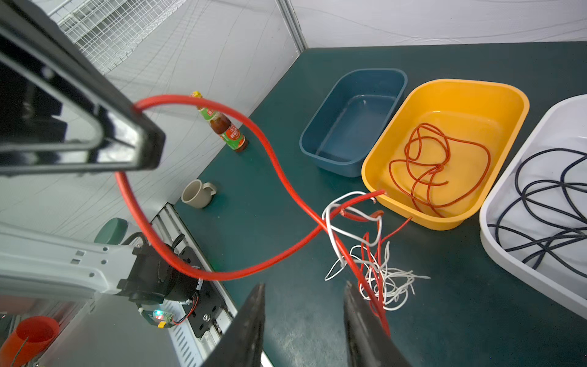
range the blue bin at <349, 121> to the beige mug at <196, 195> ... 42.9 centimetres.
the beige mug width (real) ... 7.9 centimetres.
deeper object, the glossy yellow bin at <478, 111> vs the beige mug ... The beige mug.
